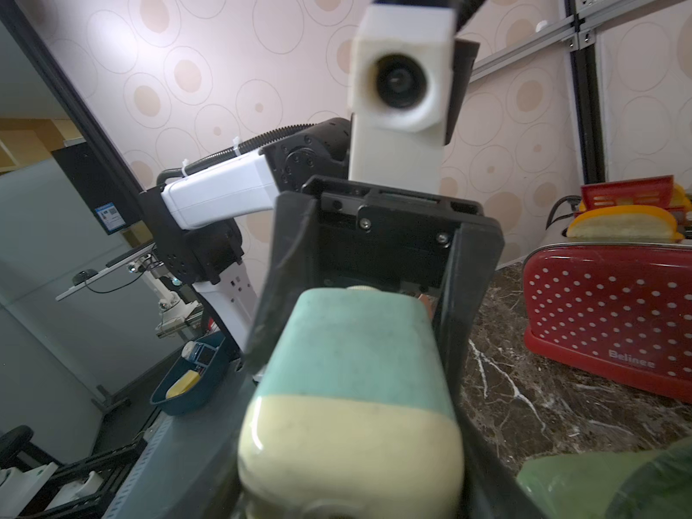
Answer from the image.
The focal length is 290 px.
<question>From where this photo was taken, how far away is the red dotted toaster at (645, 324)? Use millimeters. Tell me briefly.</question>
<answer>It's roughly 334 mm from the lens.</answer>
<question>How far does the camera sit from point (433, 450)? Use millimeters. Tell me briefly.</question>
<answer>About 63 mm.</answer>
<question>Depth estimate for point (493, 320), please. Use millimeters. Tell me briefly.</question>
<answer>Roughly 586 mm.</answer>
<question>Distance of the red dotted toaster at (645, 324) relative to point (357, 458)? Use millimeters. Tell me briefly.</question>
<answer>Best guess: 443 mm.</answer>
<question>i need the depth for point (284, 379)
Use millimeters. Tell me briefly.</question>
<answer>It's 72 mm away.</answer>
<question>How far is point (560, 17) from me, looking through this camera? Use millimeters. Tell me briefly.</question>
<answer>Roughly 576 mm.</answer>
